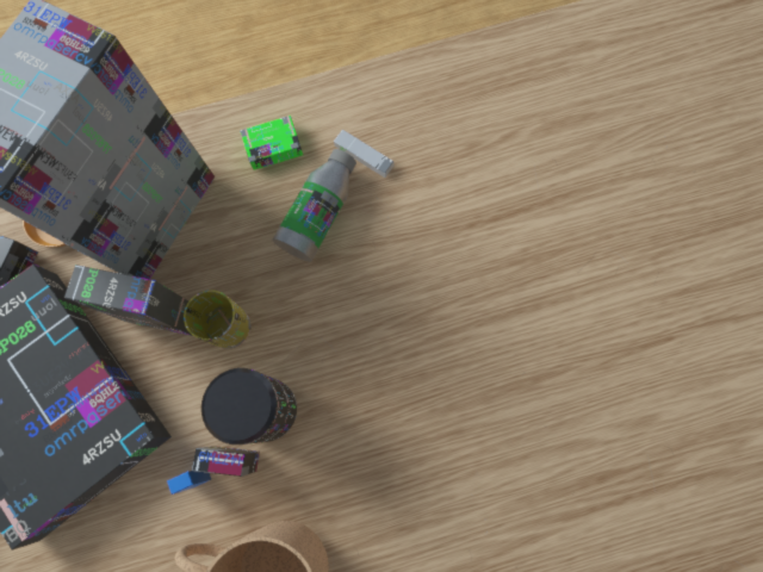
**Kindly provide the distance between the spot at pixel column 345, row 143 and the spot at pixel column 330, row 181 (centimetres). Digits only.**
7.1

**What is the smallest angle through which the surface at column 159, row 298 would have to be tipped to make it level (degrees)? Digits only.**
90

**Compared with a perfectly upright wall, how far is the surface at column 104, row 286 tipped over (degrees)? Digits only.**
90

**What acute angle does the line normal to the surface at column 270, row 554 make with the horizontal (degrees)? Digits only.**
90

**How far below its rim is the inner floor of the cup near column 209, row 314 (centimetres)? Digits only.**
6.9

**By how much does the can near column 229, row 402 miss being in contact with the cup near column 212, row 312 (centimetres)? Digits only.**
4.1

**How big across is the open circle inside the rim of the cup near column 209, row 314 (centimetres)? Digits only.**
4.7

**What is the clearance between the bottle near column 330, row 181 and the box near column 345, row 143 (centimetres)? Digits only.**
1.1

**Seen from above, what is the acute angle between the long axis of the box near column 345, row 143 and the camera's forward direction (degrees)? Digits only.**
51

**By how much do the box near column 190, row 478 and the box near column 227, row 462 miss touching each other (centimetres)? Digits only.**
0.5

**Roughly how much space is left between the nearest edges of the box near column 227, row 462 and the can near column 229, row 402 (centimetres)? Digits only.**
1.0

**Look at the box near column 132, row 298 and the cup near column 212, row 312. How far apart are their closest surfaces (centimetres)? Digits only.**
1.2

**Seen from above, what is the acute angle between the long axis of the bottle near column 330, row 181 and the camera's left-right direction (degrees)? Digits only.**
63

